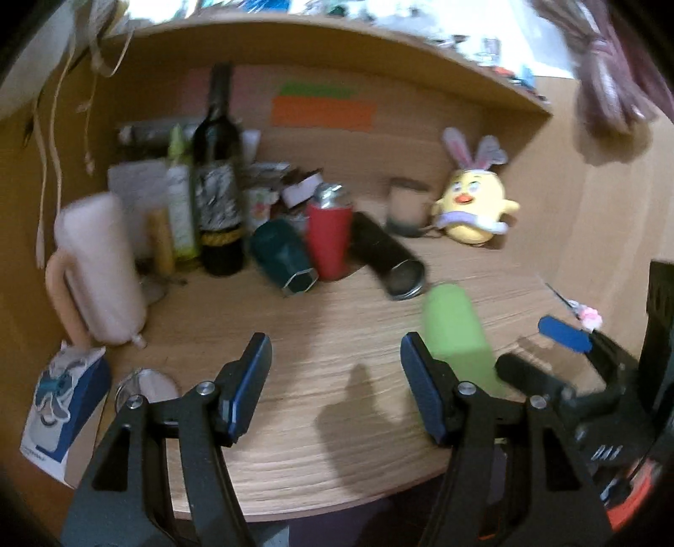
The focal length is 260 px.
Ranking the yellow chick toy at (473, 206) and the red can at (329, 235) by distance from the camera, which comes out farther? The yellow chick toy.
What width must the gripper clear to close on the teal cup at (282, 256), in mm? 62 millimetres.
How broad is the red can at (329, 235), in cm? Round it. 6 centimetres.
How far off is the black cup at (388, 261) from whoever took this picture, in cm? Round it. 32 centimetres.
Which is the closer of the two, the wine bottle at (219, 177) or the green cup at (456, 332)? The green cup.
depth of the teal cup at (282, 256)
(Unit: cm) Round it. 31 centimetres.
